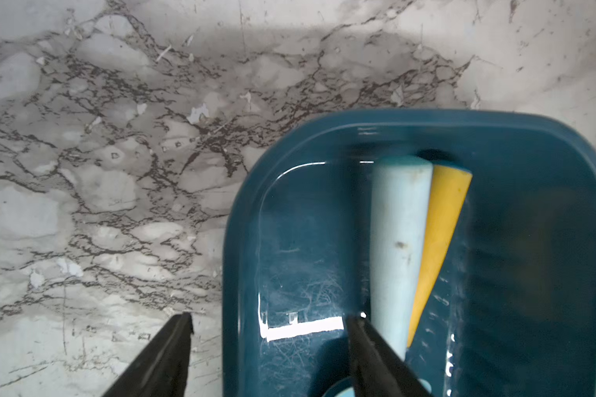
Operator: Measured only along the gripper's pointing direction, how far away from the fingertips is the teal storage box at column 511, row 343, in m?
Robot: 0.035 meters more.
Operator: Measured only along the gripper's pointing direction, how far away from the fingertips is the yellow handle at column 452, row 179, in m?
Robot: 0.066 meters more.
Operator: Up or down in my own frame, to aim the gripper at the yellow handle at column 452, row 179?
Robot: For pointing at the yellow handle at column 452, row 179, the required vertical shift in the gripper's own frame is up.
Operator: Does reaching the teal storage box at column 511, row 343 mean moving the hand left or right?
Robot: From what I can see, right.
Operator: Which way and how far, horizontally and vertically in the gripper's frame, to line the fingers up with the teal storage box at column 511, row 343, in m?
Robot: You'd move 0.145 meters to the right and 0.063 meters down.
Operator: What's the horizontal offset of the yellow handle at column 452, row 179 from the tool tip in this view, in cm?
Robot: It's 10.1 centimeters to the right.
